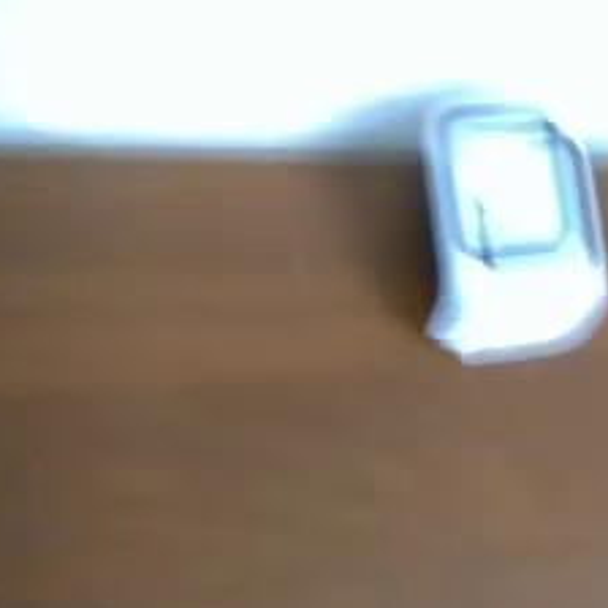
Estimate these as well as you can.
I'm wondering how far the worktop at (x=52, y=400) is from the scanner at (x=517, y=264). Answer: It comes to 26.4 cm.
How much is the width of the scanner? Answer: 10.1 cm
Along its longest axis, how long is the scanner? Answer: I'd guess 15.2 cm.
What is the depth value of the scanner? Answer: Somewhere near 49.9 cm.
